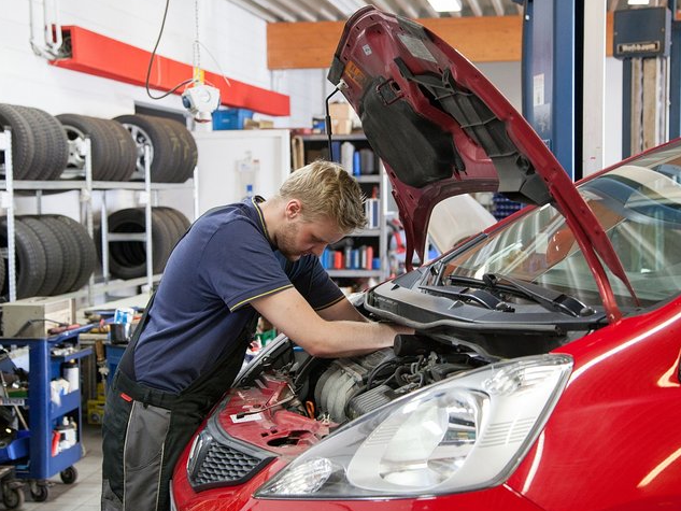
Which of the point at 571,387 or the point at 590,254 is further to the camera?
the point at 590,254

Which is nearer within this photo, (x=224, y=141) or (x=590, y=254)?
(x=590, y=254)

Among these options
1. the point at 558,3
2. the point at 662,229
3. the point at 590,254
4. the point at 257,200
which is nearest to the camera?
the point at 590,254

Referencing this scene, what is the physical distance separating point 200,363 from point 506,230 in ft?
3.31

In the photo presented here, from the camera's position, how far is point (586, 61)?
364cm

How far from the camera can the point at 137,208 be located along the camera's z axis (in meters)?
8.25

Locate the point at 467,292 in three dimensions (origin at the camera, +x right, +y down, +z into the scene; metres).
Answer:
(0.30, 0.09, 2.05)

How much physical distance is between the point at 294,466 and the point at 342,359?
78cm

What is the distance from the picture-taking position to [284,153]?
8.20 m

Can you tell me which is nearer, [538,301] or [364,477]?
[364,477]

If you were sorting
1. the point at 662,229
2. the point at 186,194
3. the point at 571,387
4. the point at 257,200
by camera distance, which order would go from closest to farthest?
the point at 571,387, the point at 662,229, the point at 257,200, the point at 186,194

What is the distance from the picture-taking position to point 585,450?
1.36m

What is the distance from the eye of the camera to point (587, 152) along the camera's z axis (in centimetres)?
368

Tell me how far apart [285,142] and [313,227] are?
6100 millimetres

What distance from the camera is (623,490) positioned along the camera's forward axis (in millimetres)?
1348

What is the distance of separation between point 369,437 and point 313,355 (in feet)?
2.49

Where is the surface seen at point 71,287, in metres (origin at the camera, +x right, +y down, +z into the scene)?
(-2.03, 0.24, 6.36)

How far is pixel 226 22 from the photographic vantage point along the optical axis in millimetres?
11878

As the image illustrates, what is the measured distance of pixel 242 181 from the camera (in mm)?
8735

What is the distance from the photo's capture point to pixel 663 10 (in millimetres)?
5845

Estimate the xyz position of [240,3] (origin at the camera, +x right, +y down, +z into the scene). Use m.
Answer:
(-1.44, -3.63, 12.15)

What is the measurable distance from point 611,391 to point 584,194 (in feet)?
3.43

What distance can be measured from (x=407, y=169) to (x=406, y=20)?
0.67 m
